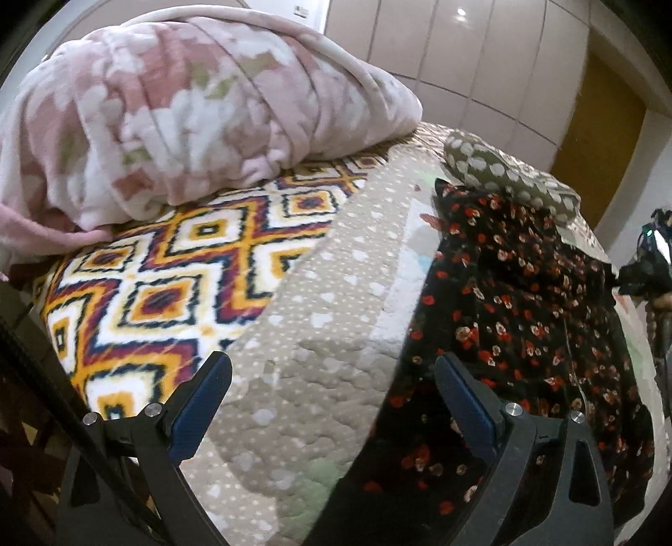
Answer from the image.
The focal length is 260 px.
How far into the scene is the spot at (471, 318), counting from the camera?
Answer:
20.6 cm
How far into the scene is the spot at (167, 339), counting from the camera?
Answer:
18.3 cm
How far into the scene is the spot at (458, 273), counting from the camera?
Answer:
23.9 cm
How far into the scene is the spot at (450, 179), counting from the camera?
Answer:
52.7 cm
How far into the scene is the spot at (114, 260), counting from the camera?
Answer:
23.0 cm
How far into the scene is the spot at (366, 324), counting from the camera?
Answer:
22.4 cm
